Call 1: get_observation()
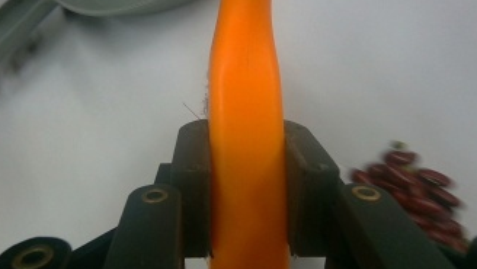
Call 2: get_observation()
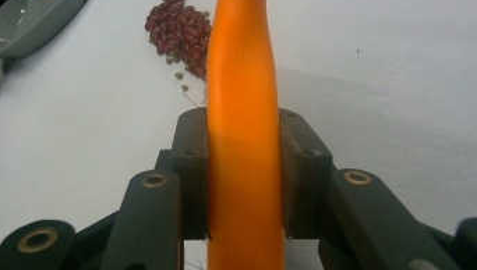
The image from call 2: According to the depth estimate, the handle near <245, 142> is 9.0 cm from the camera.
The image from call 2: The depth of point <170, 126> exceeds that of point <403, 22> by 4.1 cm.
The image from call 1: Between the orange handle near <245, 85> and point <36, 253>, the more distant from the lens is the orange handle near <245, 85>.
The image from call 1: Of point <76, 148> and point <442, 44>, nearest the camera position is point <442, 44>.
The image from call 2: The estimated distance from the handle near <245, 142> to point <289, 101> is 10.6 cm.
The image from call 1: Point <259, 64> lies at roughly 9.4 cm from the camera.
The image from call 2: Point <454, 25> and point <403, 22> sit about 2.4 cm from each other.
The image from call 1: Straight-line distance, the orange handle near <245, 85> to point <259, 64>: 0.7 cm.
